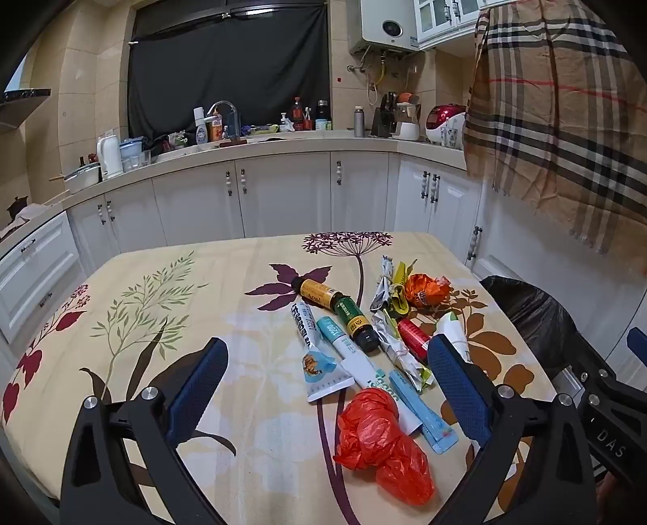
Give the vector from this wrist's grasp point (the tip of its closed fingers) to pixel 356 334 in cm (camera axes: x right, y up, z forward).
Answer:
(3.0, -2.9, 11.3)

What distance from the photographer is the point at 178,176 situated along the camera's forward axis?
37.28 inches

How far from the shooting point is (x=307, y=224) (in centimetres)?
122.3

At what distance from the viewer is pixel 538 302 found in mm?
412

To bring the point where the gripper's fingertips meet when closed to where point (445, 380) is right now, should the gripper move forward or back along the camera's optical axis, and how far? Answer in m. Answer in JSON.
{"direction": "back", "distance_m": 0.040}

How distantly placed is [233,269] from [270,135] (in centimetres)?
136.6

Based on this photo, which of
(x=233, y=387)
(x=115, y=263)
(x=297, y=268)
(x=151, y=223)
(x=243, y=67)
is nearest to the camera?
(x=233, y=387)

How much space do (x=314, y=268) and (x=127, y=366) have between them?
0.982 ft

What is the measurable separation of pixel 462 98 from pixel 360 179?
940 mm

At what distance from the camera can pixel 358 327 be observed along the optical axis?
0.24m

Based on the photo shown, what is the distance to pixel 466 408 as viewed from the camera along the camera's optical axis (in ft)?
0.23

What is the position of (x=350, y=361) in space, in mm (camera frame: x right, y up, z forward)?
(22, -85, 223)

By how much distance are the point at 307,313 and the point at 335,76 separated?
5.564 feet

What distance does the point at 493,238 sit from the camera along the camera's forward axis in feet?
2.06

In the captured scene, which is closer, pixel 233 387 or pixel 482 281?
pixel 233 387

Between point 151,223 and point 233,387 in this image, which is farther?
point 151,223

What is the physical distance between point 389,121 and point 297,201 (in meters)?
0.80

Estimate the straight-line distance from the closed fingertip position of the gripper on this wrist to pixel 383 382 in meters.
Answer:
0.10

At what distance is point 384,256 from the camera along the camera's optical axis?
373 millimetres

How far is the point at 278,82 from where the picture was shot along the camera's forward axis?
127.9 cm

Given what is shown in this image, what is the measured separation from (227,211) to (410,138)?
1.04 metres

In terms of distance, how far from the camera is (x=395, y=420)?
140 millimetres

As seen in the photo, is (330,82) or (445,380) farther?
(330,82)

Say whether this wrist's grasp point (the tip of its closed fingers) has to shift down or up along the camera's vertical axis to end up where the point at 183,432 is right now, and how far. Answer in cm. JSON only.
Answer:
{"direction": "down", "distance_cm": 1.8}

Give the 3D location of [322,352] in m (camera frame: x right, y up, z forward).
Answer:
(-0.004, -0.071, 0.211)

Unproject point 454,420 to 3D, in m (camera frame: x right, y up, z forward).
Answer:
(0.110, -0.128, 0.164)

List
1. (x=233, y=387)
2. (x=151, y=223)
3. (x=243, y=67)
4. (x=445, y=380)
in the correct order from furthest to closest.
(x=243, y=67), (x=151, y=223), (x=233, y=387), (x=445, y=380)
